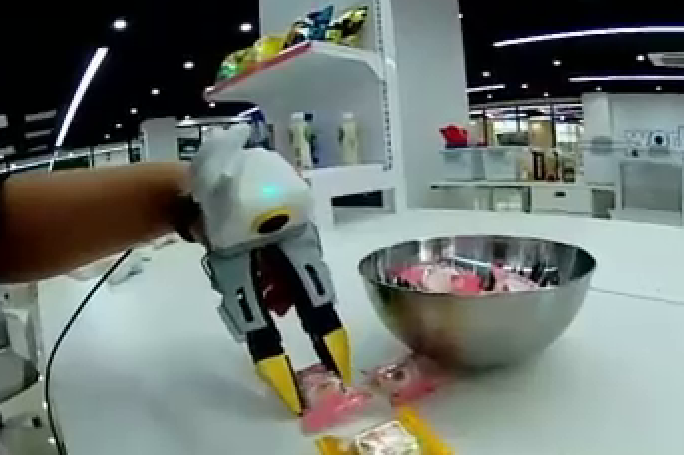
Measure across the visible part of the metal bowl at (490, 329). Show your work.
Real span: about 15.7 cm
Edges: (372, 301), (582, 301)
Span in the image = 582 - 372 = 210 px
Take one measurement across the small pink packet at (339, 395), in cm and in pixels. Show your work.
Real span: about 4.9 cm
Edges: (303, 399), (369, 393)
Span in the image = sqrt((369 - 303)^2 + (399 - 393)^2) = 66 px
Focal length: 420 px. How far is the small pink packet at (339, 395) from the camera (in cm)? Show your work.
Depth = focal length * real span / span in the image = 420 * 4.9 / 66 = 31.2 cm
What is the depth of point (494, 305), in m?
0.263
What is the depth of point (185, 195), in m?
0.333
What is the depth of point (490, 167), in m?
2.759
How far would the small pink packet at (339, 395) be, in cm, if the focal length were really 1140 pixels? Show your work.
Depth = focal length * real span / span in the image = 1140 * 4.9 / 66 = 84.6 cm
